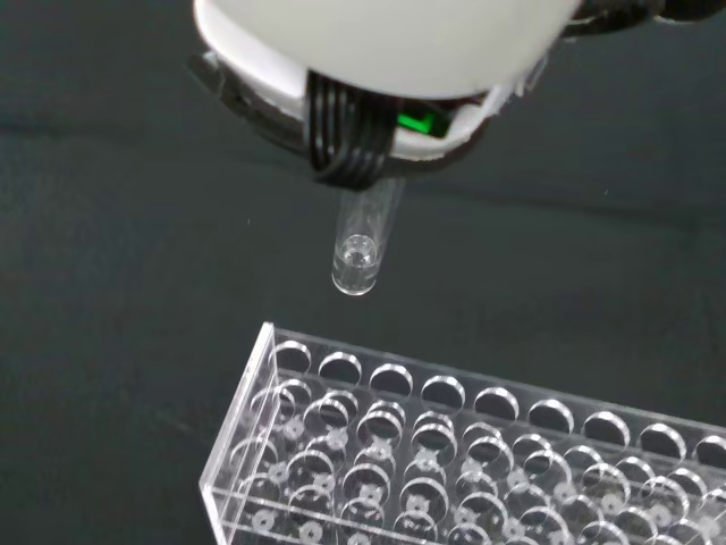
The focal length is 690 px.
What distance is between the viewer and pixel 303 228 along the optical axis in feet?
1.53

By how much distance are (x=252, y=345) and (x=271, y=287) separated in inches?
1.72

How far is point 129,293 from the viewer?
42.4 centimetres

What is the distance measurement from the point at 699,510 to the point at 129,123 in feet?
1.48

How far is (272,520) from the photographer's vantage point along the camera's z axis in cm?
33.9

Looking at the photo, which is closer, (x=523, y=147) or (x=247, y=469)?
(x=247, y=469)

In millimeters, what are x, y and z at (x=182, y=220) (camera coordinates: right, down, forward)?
(-123, -35, 464)

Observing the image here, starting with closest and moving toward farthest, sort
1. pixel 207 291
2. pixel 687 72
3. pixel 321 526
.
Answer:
pixel 321 526 → pixel 207 291 → pixel 687 72

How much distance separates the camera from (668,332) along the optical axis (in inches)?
16.95

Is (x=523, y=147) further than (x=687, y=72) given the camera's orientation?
No

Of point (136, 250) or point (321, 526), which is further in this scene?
point (136, 250)

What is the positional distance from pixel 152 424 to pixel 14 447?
0.07 meters

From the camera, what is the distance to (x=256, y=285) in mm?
433

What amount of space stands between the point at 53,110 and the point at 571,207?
39.0 cm

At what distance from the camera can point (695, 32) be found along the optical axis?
649 millimetres

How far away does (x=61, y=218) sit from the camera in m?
0.46

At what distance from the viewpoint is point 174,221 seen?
46.3 centimetres

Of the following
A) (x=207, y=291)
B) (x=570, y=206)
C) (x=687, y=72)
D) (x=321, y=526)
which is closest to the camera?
(x=321, y=526)

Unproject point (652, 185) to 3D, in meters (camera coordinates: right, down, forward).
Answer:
(0.210, -0.065, 0.513)

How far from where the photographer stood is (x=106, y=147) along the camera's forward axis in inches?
19.92

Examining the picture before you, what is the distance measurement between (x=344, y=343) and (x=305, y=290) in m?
0.05

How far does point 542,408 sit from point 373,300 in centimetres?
11.8

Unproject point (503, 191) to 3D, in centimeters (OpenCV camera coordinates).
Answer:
(9.9, -5.9, 50.1)
